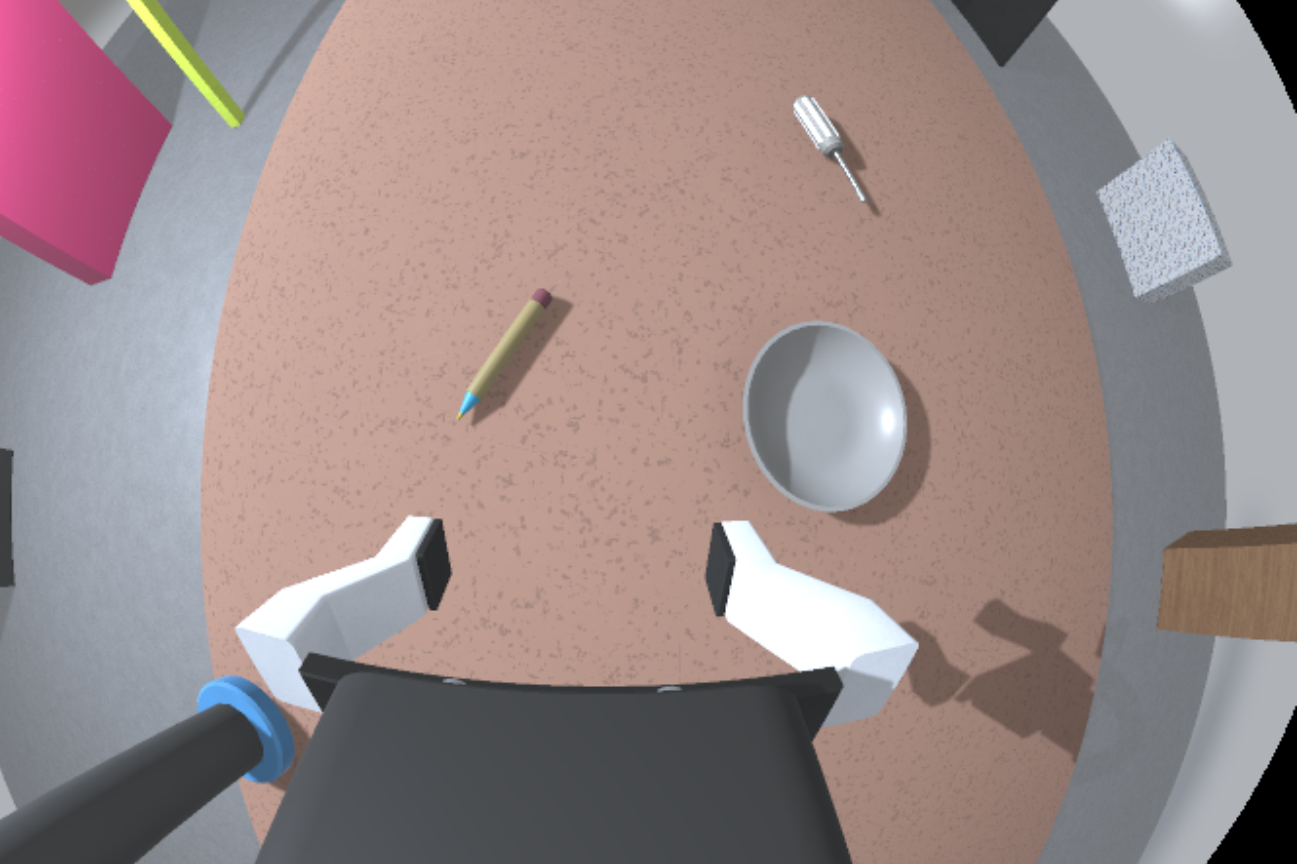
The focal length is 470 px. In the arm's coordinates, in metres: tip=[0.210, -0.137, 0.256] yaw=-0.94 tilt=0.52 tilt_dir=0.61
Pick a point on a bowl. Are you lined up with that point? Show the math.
Bowl: pixel (824, 416)
Spot straight below the gripper: (584, 521)
Gap right in the image ≈ 0.156 m
Gap up in the image ≈ 0.064 m
Image right, in the arm's axes = (cos(yaw), sin(yaw)) = (cos(-0.94), sin(-0.94)) = (0.590, -0.808)
Image up, in the arm's axes = (-sin(yaw), cos(yaw)) = (0.808, 0.590)
Move = gap right × image right + gap up × image up = 0.156 × (0.590, -0.808) + 0.064 × (0.808, 0.590) = (0.144, -0.088) m
Goal = tip + move = (0.210, -0.137) + (0.144, -0.088) = (0.354, -0.225) m
Length of the move = √(0.144² + (-0.088)²) = 0.169 m
Lined up (within 0.02 m)? 0.169 ≥ 0.02, so no
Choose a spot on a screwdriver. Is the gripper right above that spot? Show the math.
Screwdriver: pixel (824, 135)
Spot straight below the gripper: (584, 521)
Gap right in the image ≈ 0.193 m
Gap up in the image ≈ 0.296 m
Image right, in the arm's axes = (cos(yaw), sin(yaw)) = (cos(-0.94), sin(-0.94)) = (0.590, -0.808)
Image up, in the arm's axes = (-sin(yaw), cos(yaw)) = (0.808, 0.590)
Move = gap right × image right + gap up × image up = 0.193 × (0.590, -0.808) + 0.296 × (0.808, 0.590) = (0.353, 0.019) m
Goal = tip + move = (0.210, -0.137) + (0.353, 0.019) = (0.563, -0.118) m
Length of the move = √(0.353² + 0.019²) = 0.354 m
Lined up (within 0.02 m)? 0.354 ≥ 0.02, so no
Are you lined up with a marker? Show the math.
Marker: pixel (506, 350)
Spot straight below the gripper: (584, 521)
Gap right in the image ≈ -0.049 m
Gap up in the image ≈ 0.102 m
Image right, in the arm's axes = (cos(yaw), sin(yaw)) = (cos(-0.94), sin(-0.94)) = (0.590, -0.808)
Image up, in the arm's axes = (-sin(yaw), cos(yaw)) = (0.808, 0.590)
Move = gap right × image right + gap up × image up = -0.049 × (0.590, -0.808) + 0.102 × (0.808, 0.590) = (0.054, 0.100) m
Goal = tip + move = (0.210, -0.137) + (0.054, 0.100) = (0.264, -0.037) m
Length of the move = √(0.054² + 0.100²) = 0.114 m
Lined up (within 0.02 m)? 0.114 ≥ 0.02, so no
